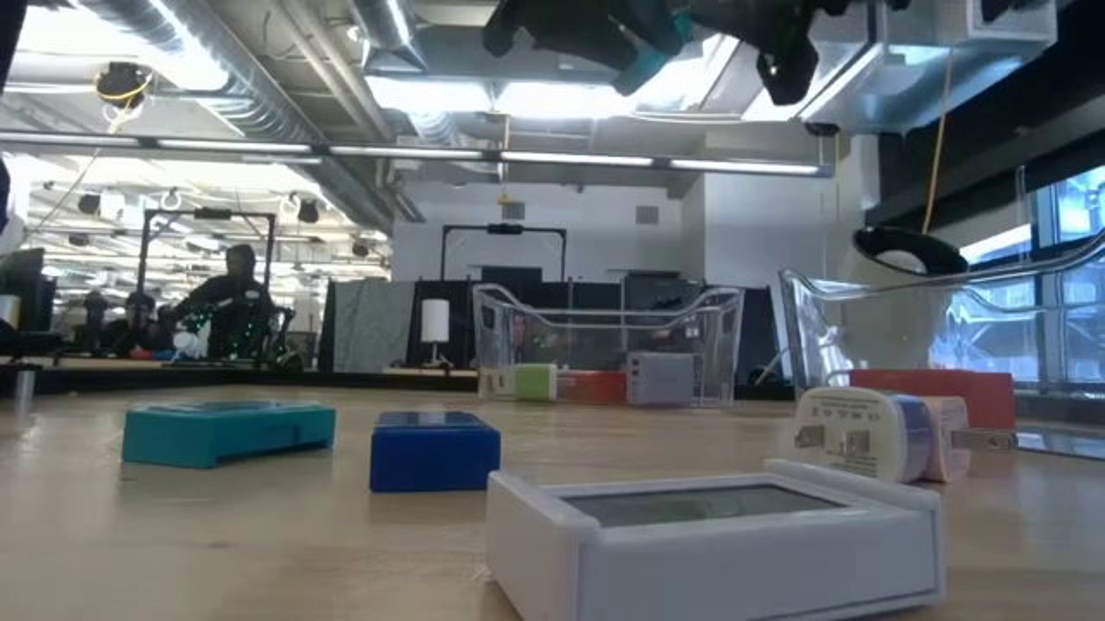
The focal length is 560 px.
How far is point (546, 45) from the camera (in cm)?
38.5
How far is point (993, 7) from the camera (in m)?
0.37
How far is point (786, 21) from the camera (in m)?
0.40
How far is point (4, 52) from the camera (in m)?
0.39
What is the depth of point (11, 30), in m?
0.39
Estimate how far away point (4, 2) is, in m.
0.38
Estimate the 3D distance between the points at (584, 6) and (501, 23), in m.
0.06
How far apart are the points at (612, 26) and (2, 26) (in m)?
0.42
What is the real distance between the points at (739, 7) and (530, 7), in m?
0.15
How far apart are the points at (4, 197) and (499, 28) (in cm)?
36.6
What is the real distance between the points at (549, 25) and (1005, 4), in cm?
29.4
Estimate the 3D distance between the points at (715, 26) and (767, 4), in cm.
4.7
